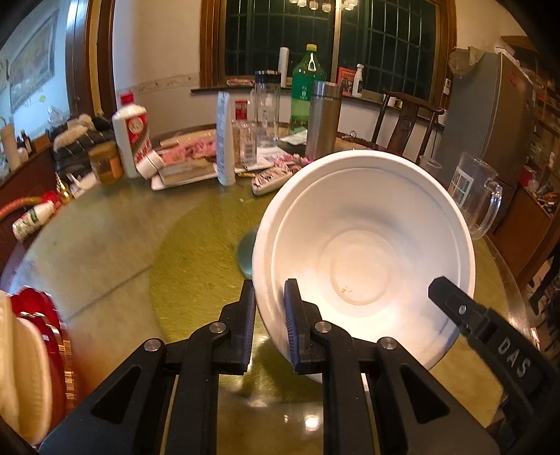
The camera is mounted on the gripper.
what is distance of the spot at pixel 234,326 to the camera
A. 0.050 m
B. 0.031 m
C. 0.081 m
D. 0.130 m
C
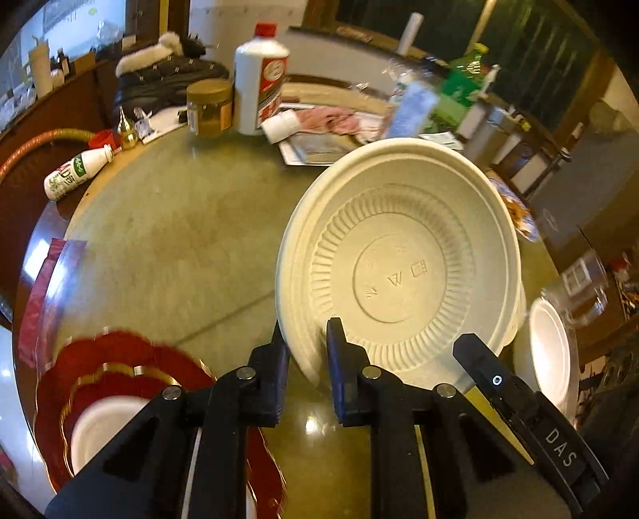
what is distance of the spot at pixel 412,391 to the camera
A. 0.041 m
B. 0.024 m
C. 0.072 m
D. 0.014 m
C
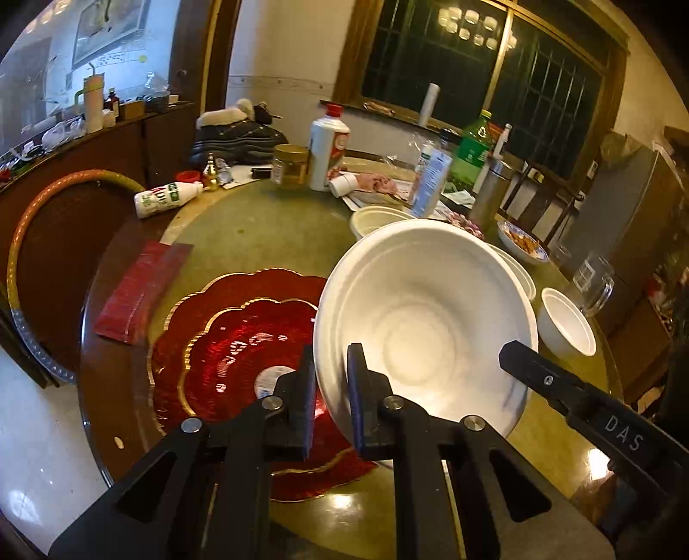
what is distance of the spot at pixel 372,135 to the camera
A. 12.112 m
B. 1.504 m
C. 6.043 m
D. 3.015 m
B
